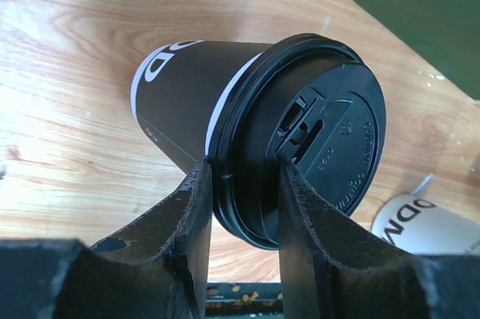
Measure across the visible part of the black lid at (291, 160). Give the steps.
Physical size ≈ 8.5 cm
Edge pixels: (250, 243), (348, 48)
Apparent size = √((348 - 250)² + (243 - 48)²) = 218 px
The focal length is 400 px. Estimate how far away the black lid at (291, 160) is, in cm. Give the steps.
Depth = focal length · physical size / apparent size = 400 · 8.5 / 218 = 15.6 cm
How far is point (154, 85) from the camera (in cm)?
19.0
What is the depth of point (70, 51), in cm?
21.9
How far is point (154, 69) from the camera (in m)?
0.197
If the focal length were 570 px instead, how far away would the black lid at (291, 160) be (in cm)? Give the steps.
Depth = focal length · physical size / apparent size = 570 · 8.5 / 218 = 22.2 cm
